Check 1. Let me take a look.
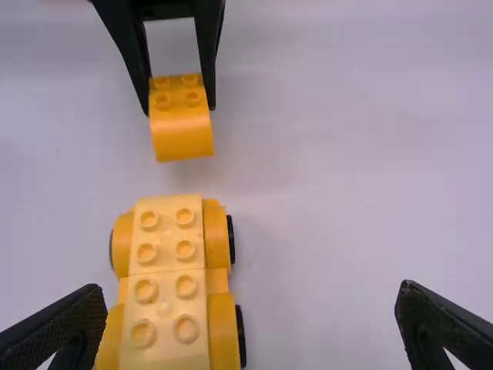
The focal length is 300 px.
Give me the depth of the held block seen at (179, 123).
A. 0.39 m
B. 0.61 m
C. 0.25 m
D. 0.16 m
D. 0.16 m
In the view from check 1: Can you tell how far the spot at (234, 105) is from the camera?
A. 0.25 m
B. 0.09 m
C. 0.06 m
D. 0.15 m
A. 0.25 m
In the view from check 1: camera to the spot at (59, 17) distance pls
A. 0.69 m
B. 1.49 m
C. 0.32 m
C. 0.32 m
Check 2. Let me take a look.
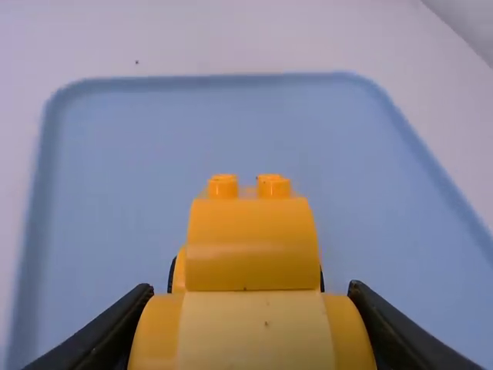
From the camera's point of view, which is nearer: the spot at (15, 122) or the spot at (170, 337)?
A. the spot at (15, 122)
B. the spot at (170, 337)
B. the spot at (170, 337)
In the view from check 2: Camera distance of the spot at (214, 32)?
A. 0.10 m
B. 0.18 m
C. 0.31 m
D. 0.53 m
C. 0.31 m
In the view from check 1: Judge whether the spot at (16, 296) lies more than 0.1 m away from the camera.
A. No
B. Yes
B. Yes
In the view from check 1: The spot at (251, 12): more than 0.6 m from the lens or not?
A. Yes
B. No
B. No
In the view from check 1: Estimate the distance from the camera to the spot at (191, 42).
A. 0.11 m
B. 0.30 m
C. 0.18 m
B. 0.30 m
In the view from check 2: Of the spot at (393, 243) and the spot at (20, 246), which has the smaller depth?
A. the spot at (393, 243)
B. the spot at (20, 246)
B. the spot at (20, 246)
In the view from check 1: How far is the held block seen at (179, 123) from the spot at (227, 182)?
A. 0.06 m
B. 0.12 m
A. 0.06 m
